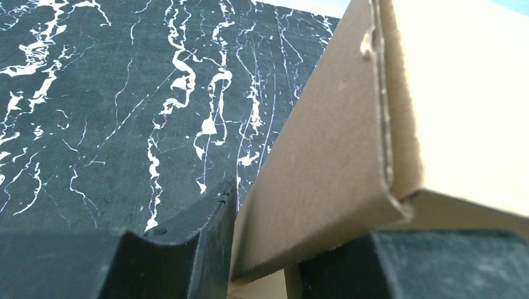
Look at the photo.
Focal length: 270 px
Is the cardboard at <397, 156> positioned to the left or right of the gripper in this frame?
Right!
